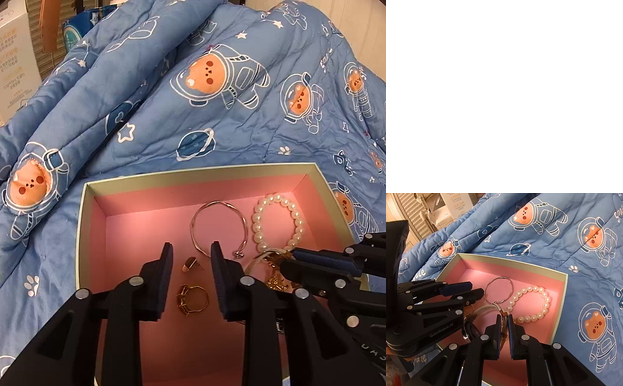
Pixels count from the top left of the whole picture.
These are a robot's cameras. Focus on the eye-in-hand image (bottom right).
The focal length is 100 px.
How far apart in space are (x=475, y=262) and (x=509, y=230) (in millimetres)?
95

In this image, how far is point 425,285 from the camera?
116 millimetres

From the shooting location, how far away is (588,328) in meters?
0.11

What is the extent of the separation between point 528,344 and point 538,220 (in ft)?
0.63

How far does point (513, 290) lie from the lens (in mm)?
169

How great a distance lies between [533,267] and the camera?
131 mm

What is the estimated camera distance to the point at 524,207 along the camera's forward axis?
5.84 inches

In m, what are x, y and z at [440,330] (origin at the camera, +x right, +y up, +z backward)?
(-0.052, -0.034, -0.067)

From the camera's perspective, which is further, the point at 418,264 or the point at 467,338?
the point at 418,264

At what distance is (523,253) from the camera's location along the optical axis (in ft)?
0.68

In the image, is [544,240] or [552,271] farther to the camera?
[544,240]

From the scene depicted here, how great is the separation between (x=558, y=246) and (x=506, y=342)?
19.3 cm

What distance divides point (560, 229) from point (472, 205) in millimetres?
405

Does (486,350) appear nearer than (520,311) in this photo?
Yes

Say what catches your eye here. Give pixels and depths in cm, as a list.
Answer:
- watch strap (487, 308): 15.7 cm
- pink box (563, 290): 10.5 cm

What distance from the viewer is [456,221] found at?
21.9cm

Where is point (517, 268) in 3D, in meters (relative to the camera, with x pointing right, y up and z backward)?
(0.019, 0.031, -0.148)

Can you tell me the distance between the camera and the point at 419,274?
206mm
